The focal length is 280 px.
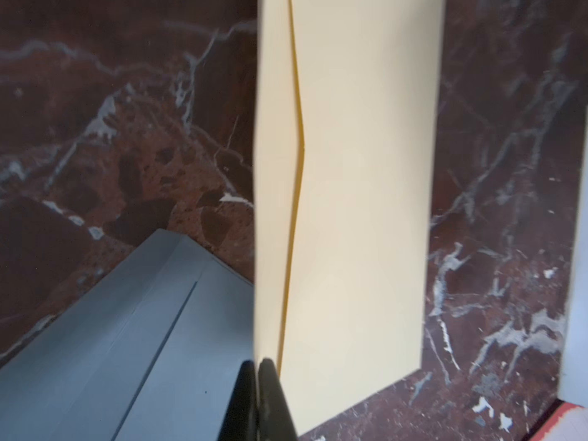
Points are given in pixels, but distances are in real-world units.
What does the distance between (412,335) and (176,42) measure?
0.598 feet

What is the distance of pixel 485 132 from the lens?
0.567 feet

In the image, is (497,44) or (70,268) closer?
(70,268)

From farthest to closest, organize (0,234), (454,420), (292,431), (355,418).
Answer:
1. (454,420)
2. (355,418)
3. (0,234)
4. (292,431)

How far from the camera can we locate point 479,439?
0.648 feet

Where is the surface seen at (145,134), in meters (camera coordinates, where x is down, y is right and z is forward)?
(-0.037, -0.068, 0.120)

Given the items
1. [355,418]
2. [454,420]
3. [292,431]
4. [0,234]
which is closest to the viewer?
[292,431]

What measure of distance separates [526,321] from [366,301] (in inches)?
5.08

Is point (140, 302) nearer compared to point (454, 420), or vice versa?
point (140, 302)

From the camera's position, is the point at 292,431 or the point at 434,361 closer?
the point at 292,431

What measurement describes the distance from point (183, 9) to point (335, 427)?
8.52 inches

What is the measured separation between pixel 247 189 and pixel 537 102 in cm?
17.7

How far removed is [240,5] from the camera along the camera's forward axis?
0.126 m

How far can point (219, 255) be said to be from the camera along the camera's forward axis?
0.136 m

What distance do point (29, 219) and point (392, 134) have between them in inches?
6.53

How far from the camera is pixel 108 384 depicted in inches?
4.92

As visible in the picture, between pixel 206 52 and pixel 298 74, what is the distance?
0.148 ft

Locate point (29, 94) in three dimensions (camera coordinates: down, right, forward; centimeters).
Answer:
(-5.0, -11.2, 10.5)

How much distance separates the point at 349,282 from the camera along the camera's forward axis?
0.436 ft

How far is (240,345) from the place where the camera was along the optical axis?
5.58 inches

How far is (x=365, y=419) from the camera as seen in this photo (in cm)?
17.1

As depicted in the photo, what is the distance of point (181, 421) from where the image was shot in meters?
0.138

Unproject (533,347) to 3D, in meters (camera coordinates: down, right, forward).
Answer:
(0.076, 0.152, 0.202)
